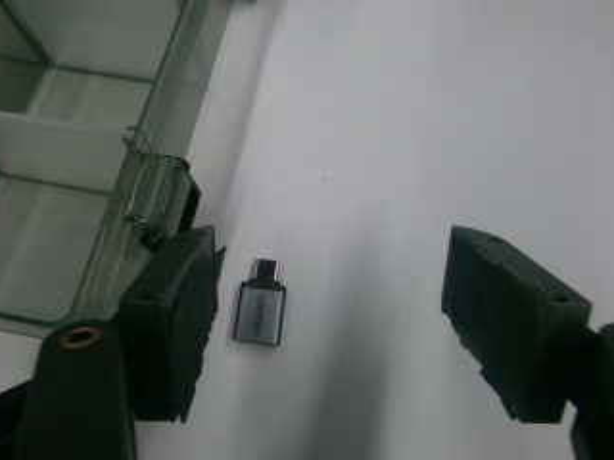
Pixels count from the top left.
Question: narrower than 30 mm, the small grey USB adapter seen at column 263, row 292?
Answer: yes

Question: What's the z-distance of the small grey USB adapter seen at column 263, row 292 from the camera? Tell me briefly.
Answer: It's 130 mm away.

